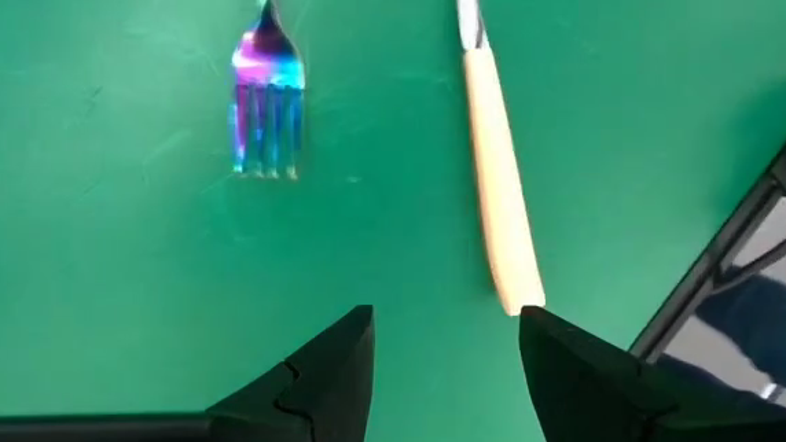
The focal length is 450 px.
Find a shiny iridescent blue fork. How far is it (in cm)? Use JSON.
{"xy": [267, 63], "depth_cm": 15.3}
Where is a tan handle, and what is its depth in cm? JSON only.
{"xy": [504, 225], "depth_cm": 18.1}
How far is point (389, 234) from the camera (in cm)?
18.3
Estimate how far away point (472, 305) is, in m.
0.200
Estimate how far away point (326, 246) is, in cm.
17.7
